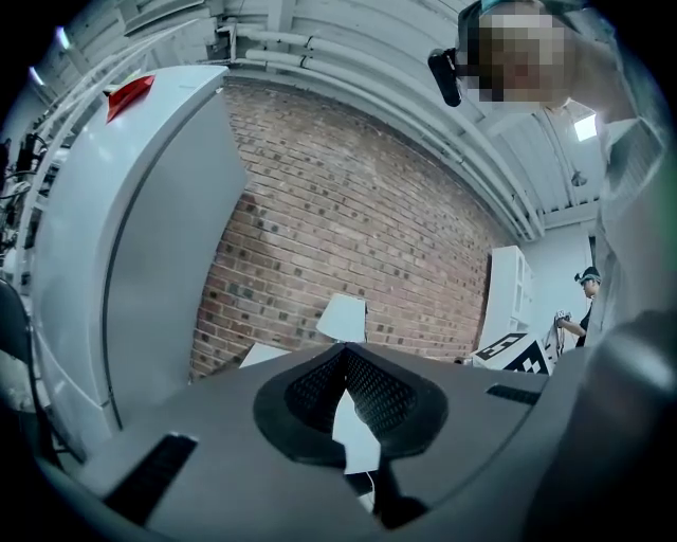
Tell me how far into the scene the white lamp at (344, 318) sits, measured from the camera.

60.5cm

